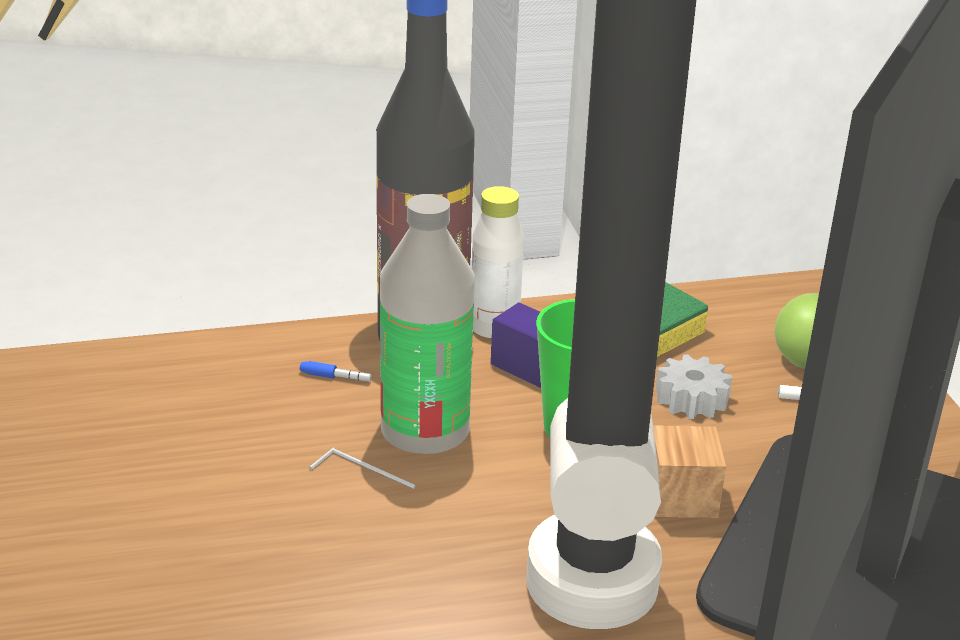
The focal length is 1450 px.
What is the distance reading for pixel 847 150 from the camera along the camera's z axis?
53.2 cm

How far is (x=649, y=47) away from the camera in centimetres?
73.2

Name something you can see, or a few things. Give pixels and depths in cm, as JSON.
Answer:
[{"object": "hex key", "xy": [362, 464], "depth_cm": 106.1}, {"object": "bottle", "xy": [496, 257], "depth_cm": 117.0}]

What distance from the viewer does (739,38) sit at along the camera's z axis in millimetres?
2467

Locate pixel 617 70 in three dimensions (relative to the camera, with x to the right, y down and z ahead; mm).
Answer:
(71, -128, 743)

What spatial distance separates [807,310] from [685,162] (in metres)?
1.446

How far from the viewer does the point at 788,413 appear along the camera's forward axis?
113.5 centimetres

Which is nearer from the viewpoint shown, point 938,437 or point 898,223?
point 898,223

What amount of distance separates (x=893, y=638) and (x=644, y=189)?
0.352 metres

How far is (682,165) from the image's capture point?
2.577 m

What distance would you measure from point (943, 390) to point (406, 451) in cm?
39.1

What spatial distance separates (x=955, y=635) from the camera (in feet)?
3.022

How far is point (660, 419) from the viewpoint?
112.3 centimetres

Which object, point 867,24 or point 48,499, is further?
point 867,24

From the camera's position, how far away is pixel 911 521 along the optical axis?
0.962m

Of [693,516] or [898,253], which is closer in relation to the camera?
[898,253]

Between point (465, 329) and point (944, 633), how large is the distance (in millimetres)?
379

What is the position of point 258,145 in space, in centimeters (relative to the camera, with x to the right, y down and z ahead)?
(-49.1, -38.7, 320.9)
